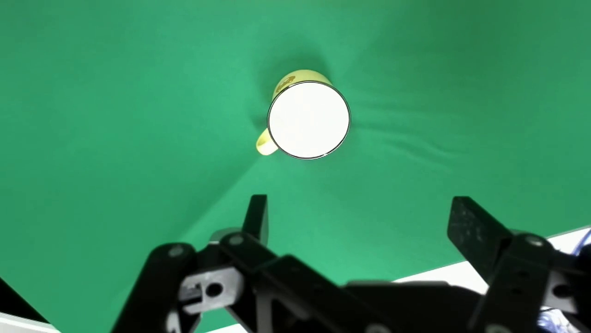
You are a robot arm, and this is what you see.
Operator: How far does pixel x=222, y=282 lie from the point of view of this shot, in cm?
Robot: About 11.3 cm
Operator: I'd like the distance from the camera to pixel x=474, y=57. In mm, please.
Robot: About 459 mm
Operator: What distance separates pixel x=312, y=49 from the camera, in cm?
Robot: About 44.0 cm
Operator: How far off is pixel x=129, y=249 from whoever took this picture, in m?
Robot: About 0.574 m
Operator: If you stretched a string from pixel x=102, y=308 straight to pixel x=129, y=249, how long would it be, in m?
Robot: About 0.162 m
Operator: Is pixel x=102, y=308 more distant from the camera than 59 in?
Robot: No
